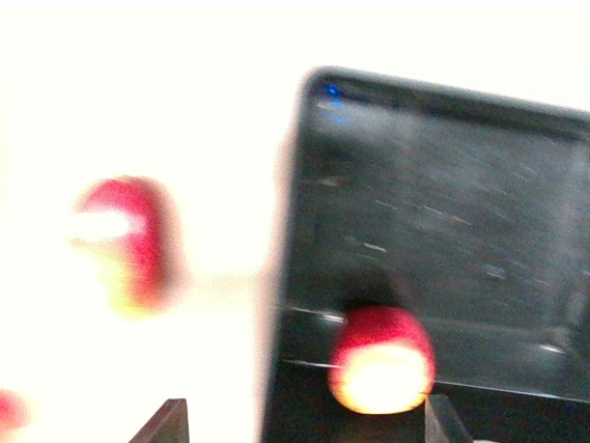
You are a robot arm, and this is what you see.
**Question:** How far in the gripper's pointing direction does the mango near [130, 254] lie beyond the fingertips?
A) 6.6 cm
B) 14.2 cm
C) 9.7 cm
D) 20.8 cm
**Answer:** C) 9.7 cm

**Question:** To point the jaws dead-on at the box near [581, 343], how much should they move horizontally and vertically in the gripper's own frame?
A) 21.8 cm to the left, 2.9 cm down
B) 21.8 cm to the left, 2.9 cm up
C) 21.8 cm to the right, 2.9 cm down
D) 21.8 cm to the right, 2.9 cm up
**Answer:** C) 21.8 cm to the right, 2.9 cm down

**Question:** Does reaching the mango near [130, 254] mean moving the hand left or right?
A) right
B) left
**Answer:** B) left

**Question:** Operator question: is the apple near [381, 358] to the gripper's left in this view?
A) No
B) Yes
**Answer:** A) No

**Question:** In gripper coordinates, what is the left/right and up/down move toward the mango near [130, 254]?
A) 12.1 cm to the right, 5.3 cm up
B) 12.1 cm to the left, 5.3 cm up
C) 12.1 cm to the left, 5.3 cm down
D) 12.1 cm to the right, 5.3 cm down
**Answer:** B) 12.1 cm to the left, 5.3 cm up

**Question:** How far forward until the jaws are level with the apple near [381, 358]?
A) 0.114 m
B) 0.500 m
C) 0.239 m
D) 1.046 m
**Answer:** A) 0.114 m

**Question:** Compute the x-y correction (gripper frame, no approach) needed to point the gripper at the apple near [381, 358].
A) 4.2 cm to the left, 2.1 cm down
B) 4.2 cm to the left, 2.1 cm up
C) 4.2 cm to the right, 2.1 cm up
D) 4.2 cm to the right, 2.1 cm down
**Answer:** D) 4.2 cm to the right, 2.1 cm down

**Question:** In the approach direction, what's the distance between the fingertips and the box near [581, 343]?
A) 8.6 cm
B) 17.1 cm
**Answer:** B) 17.1 cm

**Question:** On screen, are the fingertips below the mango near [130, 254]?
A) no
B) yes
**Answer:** B) yes

